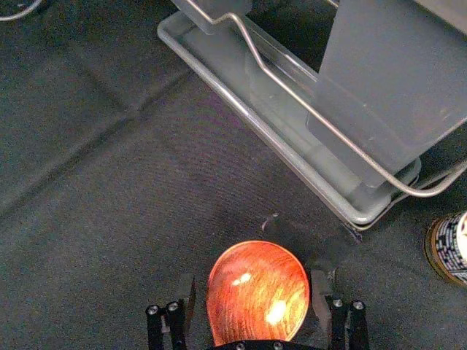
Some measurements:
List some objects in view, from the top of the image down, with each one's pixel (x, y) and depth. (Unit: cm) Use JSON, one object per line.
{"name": "gray dish rack", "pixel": [271, 89], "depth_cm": 22.8}
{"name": "patterned can", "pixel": [446, 240], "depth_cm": 16.6}

